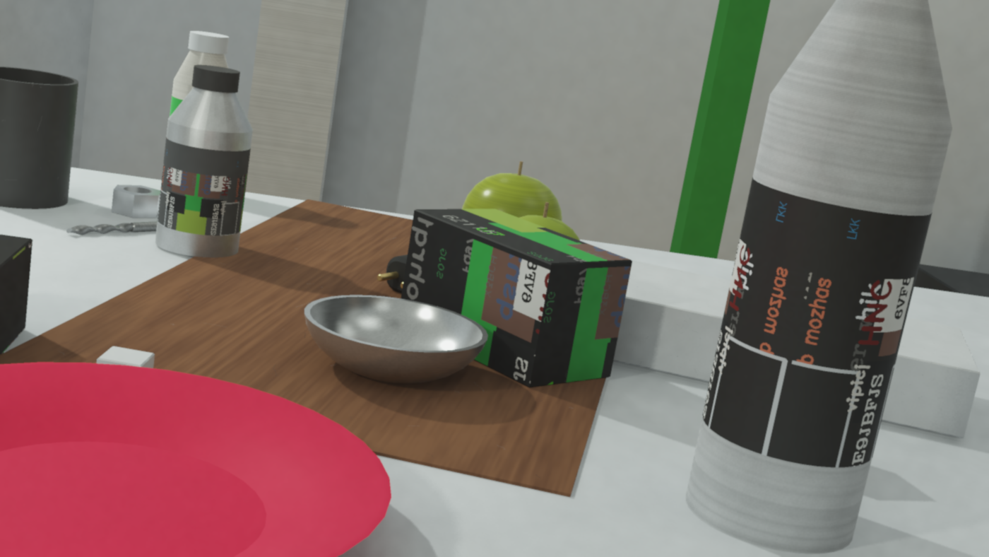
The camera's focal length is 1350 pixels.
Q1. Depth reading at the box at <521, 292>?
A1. 0.732m

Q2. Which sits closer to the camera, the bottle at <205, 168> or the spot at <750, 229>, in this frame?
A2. The spot at <750, 229>

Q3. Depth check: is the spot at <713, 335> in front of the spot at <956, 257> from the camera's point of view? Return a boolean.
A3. True

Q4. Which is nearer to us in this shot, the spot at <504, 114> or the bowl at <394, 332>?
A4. The bowl at <394, 332>

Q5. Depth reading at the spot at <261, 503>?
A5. 0.527m

